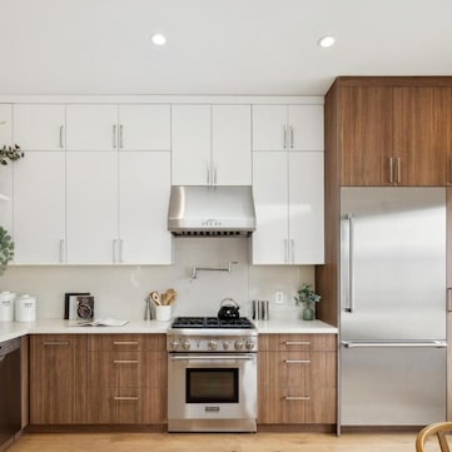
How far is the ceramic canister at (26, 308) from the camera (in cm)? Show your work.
Edges: (25, 294), (25, 323)
True size ≈ 25.9 cm
Size in pixels = 323 - 294 = 29 px
Focal length ≈ 370 px
Depth = focal length × true size / size in pixels = 370 × 25.9 / 29 = 330.4 cm
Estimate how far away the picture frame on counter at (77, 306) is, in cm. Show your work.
Edges: (64, 306), (94, 306)
True size ≈ 28.5 cm
Size in pixels = 94 - 64 = 30 px
Depth = focal length × true size / size in pixels = 370 × 28.5 / 30 = 351.5 cm
